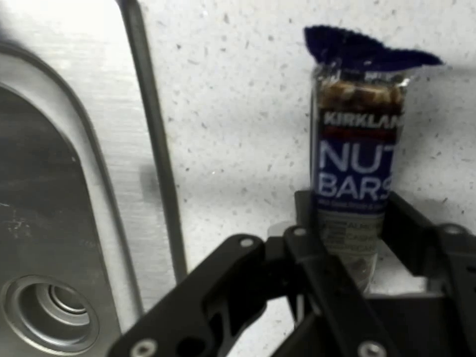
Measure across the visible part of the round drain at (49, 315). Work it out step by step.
True size ≈ 11.6 cm
Edges: (2, 295), (97, 336)
Size in the image = √((97 - 2)² + (336 - 295)²) = 103 px
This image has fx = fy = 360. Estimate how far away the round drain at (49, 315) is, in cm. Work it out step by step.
Depth = focal length · true size / size in the image = 360 · 11.6 / 103 = 40.5 cm
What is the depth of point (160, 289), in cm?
20.5
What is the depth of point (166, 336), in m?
0.081
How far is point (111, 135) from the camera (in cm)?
17.1
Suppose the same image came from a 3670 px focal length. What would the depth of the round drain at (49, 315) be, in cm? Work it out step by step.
Depth = focal length · true size / size in the image = 3670 · 11.6 / 103 = 413.3 cm
